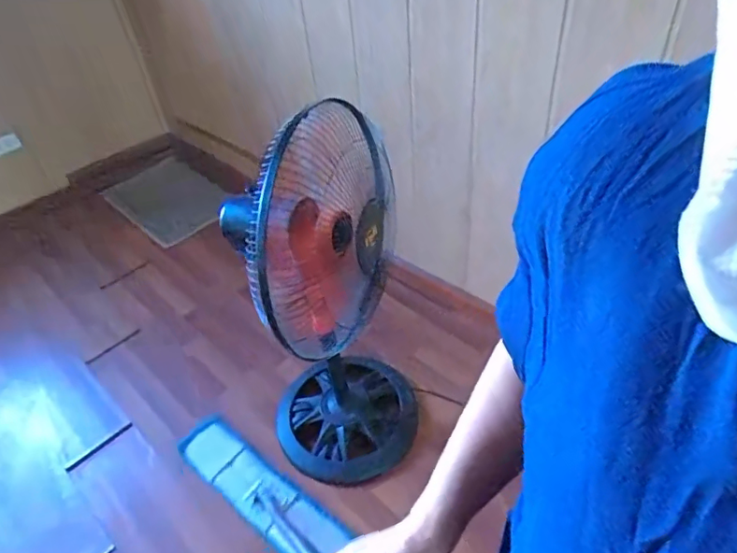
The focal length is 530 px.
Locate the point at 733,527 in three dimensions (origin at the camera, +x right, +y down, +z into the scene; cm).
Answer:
(12.5, 8.6, 18.3)

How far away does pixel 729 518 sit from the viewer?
184 millimetres

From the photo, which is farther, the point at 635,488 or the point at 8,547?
the point at 8,547

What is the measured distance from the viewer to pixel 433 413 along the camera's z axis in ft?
4.694

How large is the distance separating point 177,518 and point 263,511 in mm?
205

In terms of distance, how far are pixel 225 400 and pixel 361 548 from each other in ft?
4.205

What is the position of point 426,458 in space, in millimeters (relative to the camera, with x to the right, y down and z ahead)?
(147, 464, 1363)

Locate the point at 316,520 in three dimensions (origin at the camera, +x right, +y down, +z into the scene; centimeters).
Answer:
(-12.5, 58.7, 128.4)

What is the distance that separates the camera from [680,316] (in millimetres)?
197

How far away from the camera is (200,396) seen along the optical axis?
164.7 cm

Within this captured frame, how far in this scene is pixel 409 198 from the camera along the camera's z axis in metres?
1.369

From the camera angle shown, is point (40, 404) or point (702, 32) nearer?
point (702, 32)

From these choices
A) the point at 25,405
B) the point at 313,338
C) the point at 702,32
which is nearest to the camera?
the point at 702,32

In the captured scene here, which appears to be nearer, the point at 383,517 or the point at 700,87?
the point at 700,87

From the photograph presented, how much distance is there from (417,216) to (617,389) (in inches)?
45.99

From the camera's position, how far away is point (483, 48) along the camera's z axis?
43.54 inches

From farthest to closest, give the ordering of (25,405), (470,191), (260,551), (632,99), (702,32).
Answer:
1. (25,405)
2. (470,191)
3. (260,551)
4. (702,32)
5. (632,99)

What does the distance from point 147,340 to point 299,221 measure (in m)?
1.040

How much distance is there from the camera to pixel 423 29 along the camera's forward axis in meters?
1.201

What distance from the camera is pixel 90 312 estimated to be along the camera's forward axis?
69.32 inches

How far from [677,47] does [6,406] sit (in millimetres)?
1869

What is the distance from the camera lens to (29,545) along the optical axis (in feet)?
4.152

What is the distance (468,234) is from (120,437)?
110.8 centimetres
